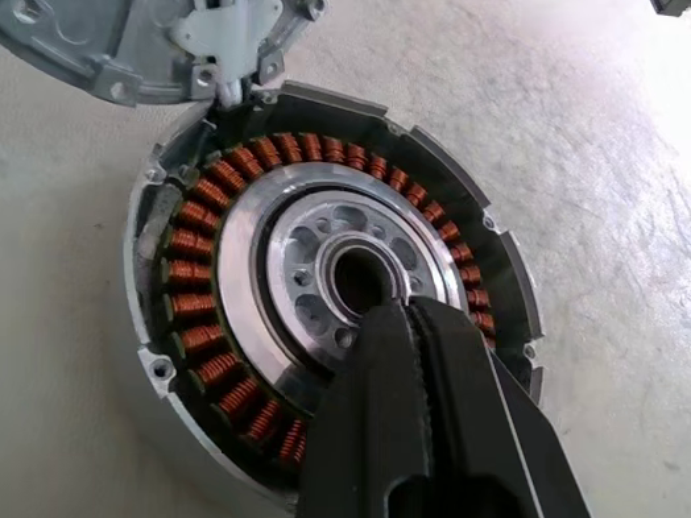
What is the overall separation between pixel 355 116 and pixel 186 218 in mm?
49

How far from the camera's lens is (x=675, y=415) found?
0.174m

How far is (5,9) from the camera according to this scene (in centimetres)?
6.2

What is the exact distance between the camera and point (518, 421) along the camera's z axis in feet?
0.207

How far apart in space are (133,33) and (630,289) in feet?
0.611

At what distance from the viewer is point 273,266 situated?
0.098 m

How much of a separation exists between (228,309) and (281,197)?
0.027 meters

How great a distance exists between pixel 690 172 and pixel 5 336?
30.8 centimetres

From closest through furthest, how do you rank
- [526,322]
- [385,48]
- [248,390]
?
[248,390] → [526,322] → [385,48]

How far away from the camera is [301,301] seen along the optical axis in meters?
0.100

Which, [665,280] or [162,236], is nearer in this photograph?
[162,236]

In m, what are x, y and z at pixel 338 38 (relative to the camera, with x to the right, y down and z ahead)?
(-0.002, -0.072, 0.170)

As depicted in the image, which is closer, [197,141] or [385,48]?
[197,141]

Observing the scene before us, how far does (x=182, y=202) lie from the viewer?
9.7cm

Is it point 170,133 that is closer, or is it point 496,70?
point 170,133

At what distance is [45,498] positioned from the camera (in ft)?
0.268

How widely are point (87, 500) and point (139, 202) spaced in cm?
5.1

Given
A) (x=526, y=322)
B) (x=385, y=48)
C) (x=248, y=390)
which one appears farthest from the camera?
(x=385, y=48)

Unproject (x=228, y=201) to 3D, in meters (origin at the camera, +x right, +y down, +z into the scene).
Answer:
(-0.023, -0.011, 0.102)

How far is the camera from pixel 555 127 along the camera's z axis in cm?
21.8

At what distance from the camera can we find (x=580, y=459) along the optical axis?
0.143 meters

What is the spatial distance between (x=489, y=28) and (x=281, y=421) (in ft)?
0.667

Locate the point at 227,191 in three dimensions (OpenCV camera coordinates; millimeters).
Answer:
(-23, -13, 103)
